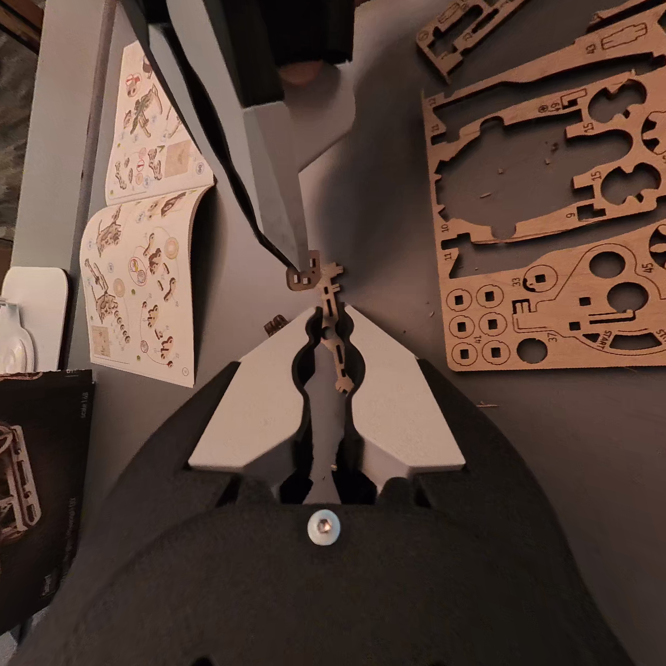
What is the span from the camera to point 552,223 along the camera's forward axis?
0.113 m

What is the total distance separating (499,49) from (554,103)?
41mm

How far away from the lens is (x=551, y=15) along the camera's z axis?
12.0 cm

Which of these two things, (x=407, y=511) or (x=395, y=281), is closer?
(x=407, y=511)

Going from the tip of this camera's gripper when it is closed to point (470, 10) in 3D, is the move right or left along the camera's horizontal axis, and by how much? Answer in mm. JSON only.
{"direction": "right", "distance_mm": 67}

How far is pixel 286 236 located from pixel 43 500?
11.82 inches

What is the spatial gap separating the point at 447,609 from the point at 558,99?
17.3 cm

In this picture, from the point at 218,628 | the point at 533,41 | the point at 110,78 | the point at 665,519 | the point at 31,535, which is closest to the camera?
the point at 218,628

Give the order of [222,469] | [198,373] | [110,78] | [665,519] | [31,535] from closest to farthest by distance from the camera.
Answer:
[222,469] → [665,519] → [198,373] → [31,535] → [110,78]

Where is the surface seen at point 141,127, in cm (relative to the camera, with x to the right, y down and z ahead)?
(-16.9, -18.2, 24.7)

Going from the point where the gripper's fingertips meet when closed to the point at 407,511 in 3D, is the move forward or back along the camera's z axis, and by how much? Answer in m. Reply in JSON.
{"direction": "back", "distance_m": 0.101}

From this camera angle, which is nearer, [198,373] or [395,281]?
[395,281]

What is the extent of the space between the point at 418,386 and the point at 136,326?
9.09 inches

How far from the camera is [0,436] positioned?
0.667ft

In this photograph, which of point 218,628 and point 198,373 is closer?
point 218,628

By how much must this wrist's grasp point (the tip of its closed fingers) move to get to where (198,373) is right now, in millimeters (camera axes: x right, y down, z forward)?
(-96, 43, 48)

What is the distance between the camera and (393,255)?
0.145 meters

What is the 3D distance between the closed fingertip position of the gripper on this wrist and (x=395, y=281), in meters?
0.036

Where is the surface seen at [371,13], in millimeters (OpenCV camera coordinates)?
(22, -181, 158)

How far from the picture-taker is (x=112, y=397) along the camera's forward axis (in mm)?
244

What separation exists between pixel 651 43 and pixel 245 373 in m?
0.189

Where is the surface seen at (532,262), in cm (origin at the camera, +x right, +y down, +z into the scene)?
(8.5, -3.0, 11.9)

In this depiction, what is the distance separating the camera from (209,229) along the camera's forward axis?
8.07 inches

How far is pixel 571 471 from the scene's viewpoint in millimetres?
109

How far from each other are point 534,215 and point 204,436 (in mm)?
149

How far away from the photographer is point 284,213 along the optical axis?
0.110m

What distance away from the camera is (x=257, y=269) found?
183 millimetres
